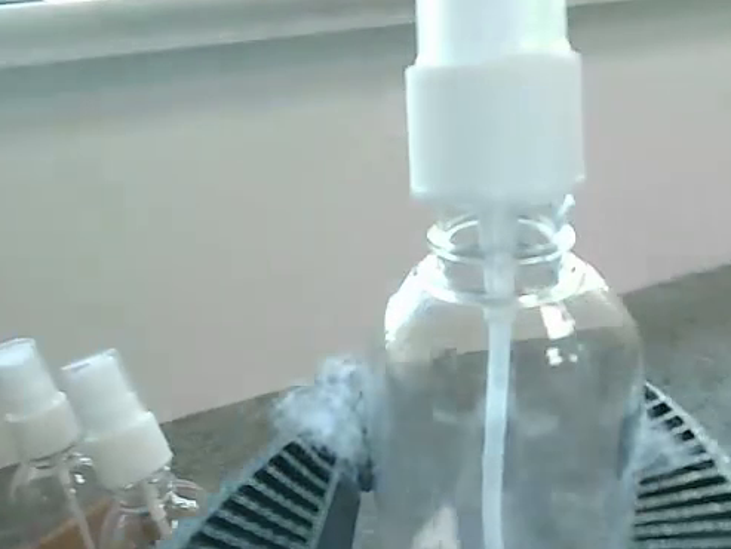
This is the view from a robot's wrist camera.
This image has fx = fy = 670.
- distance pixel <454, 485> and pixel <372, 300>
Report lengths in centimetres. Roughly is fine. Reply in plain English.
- That's roughly 40 centimetres.
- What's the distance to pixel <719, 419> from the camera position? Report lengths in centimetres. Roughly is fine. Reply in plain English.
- About 38 centimetres from the camera.
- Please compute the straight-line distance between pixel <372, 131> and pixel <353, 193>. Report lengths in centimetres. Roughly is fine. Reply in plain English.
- Somewhere around 5 centimetres.
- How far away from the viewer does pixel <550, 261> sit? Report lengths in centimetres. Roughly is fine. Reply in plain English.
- Pixel <550, 261> sits about 9 centimetres away.
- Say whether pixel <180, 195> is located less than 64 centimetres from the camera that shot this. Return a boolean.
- true
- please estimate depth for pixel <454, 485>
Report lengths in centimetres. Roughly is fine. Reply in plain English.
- It's about 10 centimetres away.
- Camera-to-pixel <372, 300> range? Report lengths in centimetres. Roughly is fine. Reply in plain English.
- Roughly 50 centimetres.
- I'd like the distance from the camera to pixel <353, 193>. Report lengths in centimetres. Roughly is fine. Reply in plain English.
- 48 centimetres or so.
